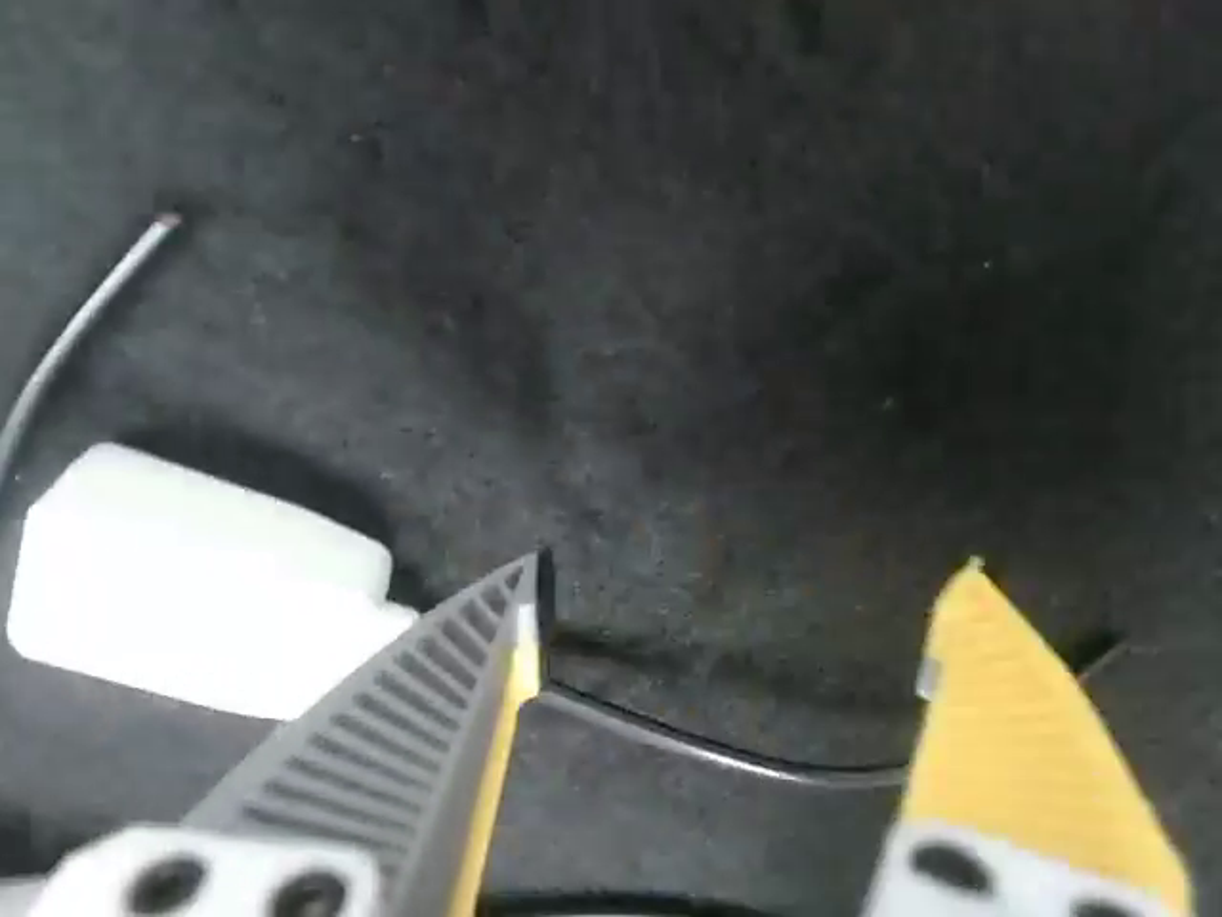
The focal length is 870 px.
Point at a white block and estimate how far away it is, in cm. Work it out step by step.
Position in the image: (191, 602)
Edges: (184, 699), (241, 487)
Size in the image = √((241 - 184)² + (699 - 487)²) = 220 px
True size ≈ 3.6 cm
Distance = focal length · true size / size in the image = 870 · 3.6 / 220 = 14.2 cm
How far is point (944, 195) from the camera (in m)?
0.122
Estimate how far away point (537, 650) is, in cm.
11.5
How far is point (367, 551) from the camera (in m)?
0.145
